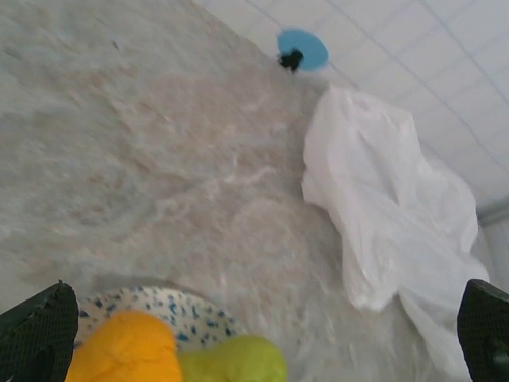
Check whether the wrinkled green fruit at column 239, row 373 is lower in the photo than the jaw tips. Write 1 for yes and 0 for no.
1.
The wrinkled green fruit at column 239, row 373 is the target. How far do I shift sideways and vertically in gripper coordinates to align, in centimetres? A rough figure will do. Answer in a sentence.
Aligning the claw with the wrinkled green fruit at column 239, row 373 in the gripper's own frame takes 2 cm left and 16 cm down.
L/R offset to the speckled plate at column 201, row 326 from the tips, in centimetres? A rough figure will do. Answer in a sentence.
The left/right gap between the gripper fingers and the speckled plate at column 201, row 326 measures 5 cm left.
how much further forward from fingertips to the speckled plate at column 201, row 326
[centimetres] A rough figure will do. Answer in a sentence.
The approach depth from the fingertips to the speckled plate at column 201, row 326 is about 15 cm.
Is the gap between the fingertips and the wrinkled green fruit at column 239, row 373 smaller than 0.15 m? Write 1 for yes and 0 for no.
0
